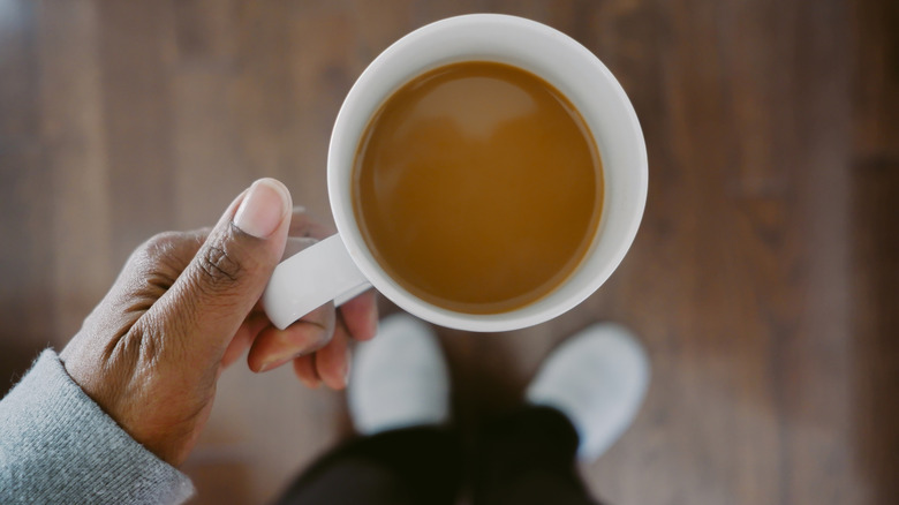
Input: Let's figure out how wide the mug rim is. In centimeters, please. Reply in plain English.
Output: The real width of the mug rim is roughly 8.4 centimetres.
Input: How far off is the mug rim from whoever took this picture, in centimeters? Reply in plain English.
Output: The mug rim appears at a camera distance of 19.9 centimetres.
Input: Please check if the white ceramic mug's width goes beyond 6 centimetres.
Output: yep
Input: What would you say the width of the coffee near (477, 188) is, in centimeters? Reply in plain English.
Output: The coffee near (477, 188) is roughly 7.4 centimetres across.
